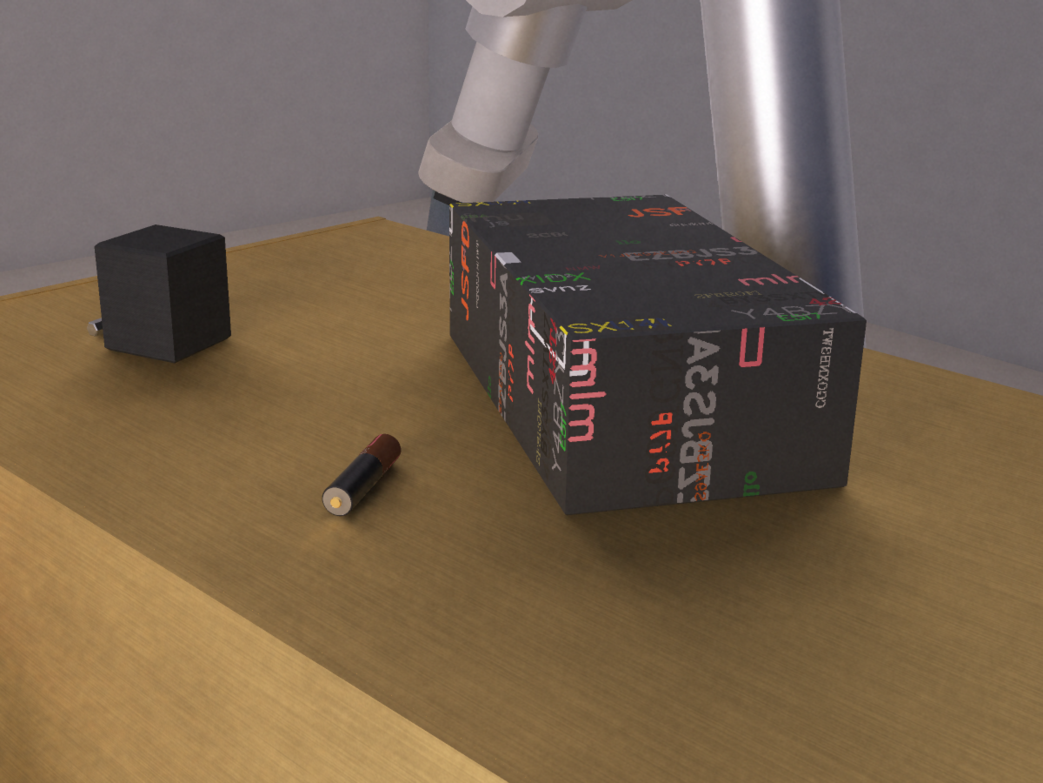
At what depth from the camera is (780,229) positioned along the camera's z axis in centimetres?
66.5

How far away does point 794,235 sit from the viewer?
664 millimetres

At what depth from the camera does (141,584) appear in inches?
15.49

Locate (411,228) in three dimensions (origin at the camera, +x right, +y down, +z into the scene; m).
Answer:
(-0.063, -0.094, 0.756)

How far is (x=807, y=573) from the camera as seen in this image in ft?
1.261

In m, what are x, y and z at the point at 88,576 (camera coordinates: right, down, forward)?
(-0.138, 0.059, 0.418)

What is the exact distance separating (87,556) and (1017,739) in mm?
276

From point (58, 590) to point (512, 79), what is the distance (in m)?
0.494

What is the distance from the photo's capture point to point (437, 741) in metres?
0.308

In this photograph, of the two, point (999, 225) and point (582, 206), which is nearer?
point (582, 206)

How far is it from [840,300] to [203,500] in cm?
37.7

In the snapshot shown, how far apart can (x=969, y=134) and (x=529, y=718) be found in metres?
3.213

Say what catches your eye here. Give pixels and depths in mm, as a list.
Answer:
- battery (361, 475): 420 mm

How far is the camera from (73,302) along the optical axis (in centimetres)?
61.4

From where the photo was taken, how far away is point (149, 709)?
0.412m

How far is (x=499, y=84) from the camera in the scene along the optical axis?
831 mm

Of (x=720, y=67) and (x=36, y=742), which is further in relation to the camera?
(x=720, y=67)

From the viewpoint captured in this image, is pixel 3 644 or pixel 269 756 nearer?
pixel 269 756
